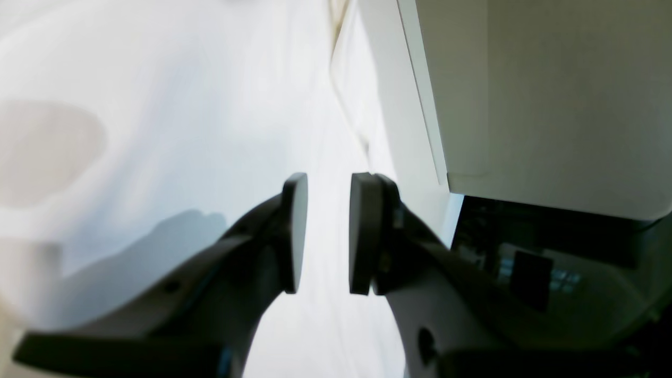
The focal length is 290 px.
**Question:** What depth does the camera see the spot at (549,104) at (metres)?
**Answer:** It's roughly 0.467 metres from the lens.

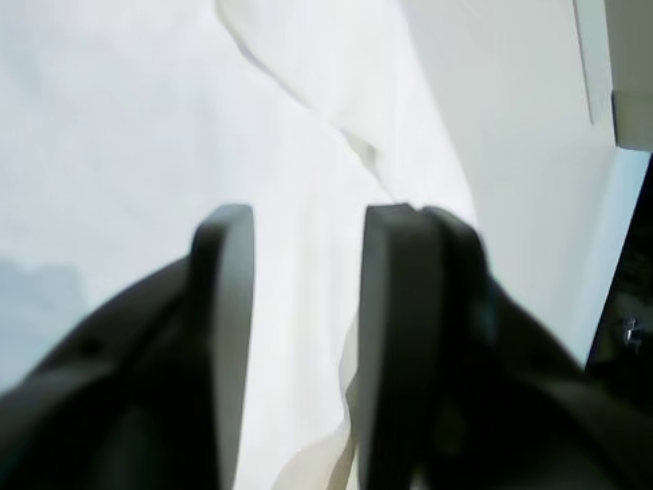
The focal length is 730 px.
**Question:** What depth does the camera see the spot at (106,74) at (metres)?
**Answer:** It's roughly 0.188 metres from the lens.

